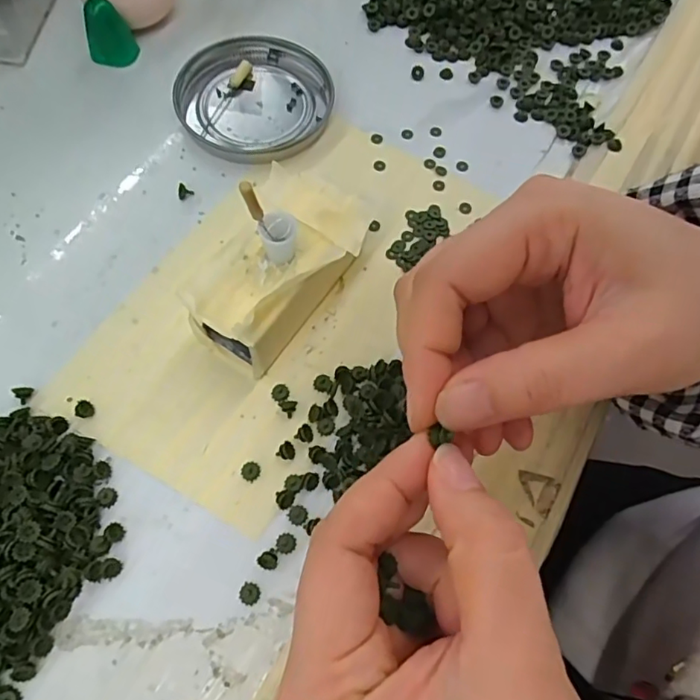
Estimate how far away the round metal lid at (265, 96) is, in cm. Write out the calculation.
Opposite edges: (171, 99), (334, 99)
True size ≈ 8.4 cm
Apparent size = 334 - 171 = 163 px
Focal length ≈ 560 px
Distance from the camera = focal length · true size / apparent size = 560 · 8.4 / 163 = 28.9 cm
